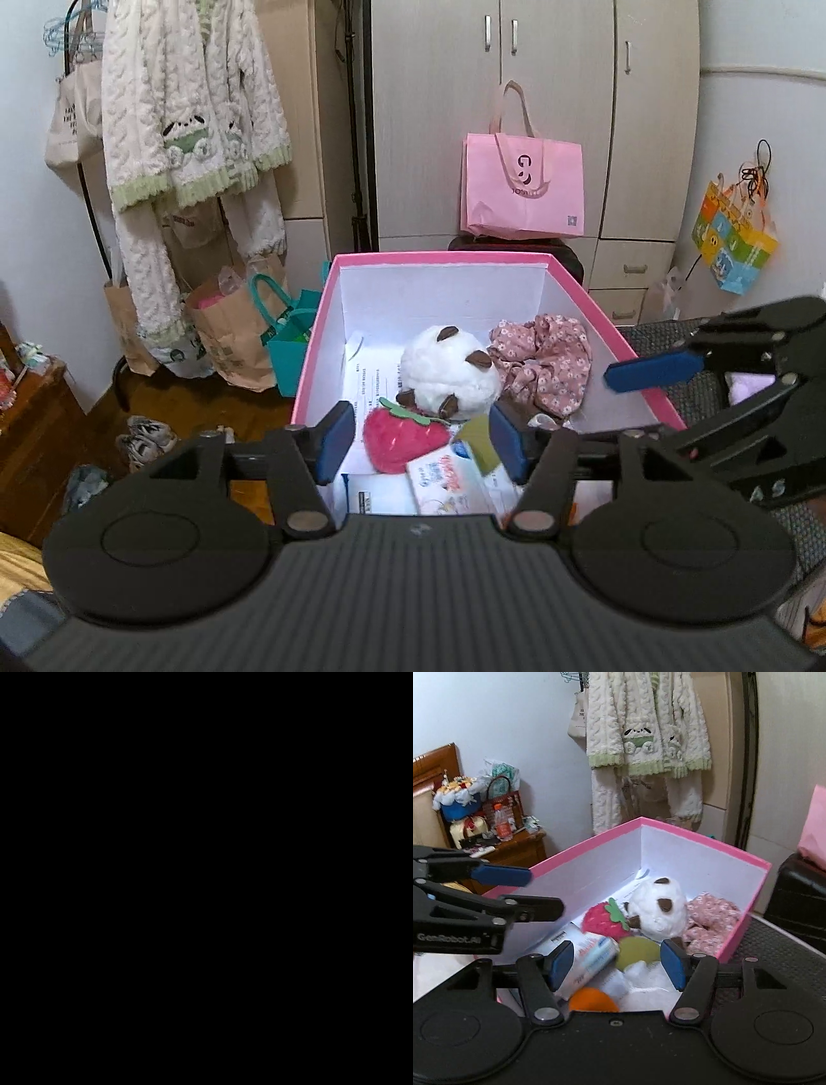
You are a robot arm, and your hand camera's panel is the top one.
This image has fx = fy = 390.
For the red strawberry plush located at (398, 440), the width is 1.9 in.
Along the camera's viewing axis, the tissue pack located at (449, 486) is 8.8 in out.
